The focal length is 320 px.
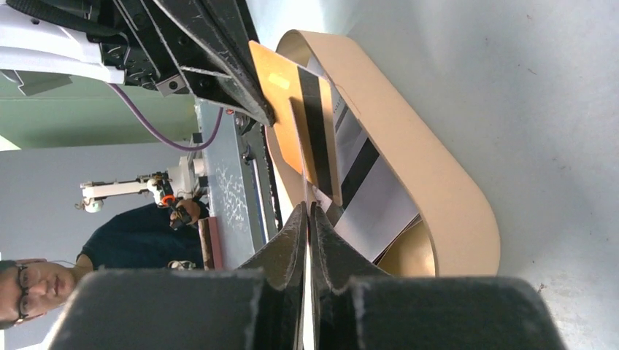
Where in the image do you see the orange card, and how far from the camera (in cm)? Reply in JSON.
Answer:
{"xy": [277, 95], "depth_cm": 15.2}

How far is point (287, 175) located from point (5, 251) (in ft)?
7.08

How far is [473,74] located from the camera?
135 millimetres

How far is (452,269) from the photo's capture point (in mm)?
110

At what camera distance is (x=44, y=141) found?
6.041 feet

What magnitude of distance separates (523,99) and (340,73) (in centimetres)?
8.2

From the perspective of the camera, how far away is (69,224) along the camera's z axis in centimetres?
178.3

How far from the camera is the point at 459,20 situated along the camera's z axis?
0.14 meters

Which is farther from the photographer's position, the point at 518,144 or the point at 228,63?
the point at 228,63

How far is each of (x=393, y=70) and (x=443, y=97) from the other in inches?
1.57

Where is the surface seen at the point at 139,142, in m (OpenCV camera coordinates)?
(-1.150, -0.218, 2.086)

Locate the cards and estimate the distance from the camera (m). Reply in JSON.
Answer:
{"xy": [372, 204], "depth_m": 0.166}

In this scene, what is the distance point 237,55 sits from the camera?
0.558ft

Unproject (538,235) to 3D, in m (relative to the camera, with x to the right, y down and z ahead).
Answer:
(0.086, 0.023, 0.118)

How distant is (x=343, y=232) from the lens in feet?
0.64

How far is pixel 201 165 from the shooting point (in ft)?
3.04

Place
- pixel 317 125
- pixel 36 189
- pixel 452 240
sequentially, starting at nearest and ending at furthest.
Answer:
pixel 452 240
pixel 317 125
pixel 36 189

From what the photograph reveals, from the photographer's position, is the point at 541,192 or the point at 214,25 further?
the point at 214,25

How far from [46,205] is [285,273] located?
2.27 meters
